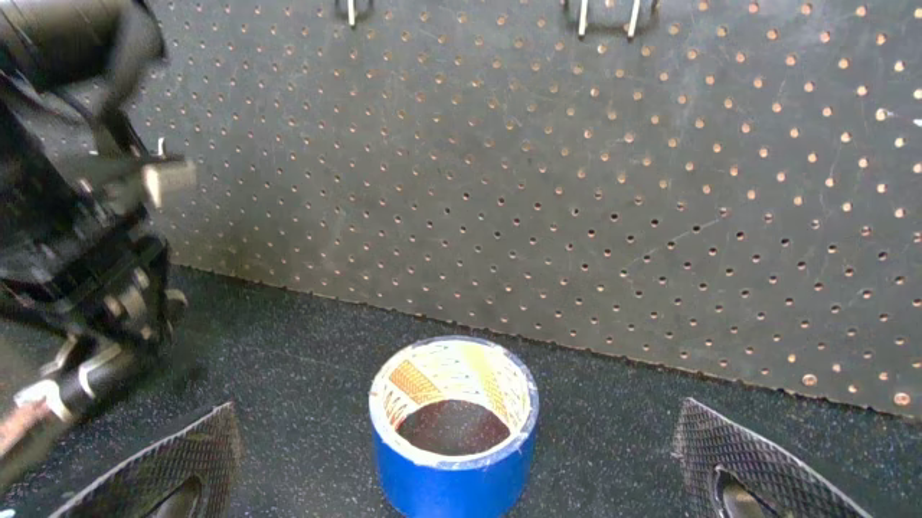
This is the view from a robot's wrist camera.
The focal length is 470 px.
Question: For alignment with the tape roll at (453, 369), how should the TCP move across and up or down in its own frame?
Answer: Left by 0.6 cm; down by 10.8 cm

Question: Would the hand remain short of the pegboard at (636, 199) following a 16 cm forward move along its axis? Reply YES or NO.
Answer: YES

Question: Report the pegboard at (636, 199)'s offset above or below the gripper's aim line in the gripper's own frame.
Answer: Down by 3.6 cm

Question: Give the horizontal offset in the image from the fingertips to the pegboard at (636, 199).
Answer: Right by 11.3 cm

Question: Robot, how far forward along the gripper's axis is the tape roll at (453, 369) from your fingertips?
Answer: Approximately 13.7 cm

